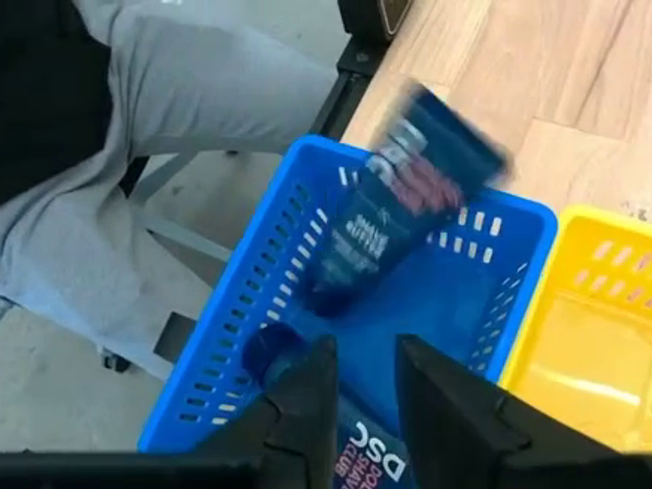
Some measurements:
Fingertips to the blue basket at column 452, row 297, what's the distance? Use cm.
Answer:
approx 13.4 centimetres
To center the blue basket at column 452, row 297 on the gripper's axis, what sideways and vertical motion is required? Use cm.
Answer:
In the gripper's frame, pointing the fingers straight at the blue basket at column 452, row 297 calls for a shift of 5.4 centimetres right and 3.7 centimetres down.
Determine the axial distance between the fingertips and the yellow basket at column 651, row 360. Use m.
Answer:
The yellow basket at column 651, row 360: 0.082 metres.
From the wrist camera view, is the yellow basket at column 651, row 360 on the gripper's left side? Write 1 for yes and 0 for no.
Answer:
0
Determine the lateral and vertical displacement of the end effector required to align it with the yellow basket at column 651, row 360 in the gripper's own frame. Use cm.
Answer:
Move the gripper 13.1 centimetres right and 5.1 centimetres down.
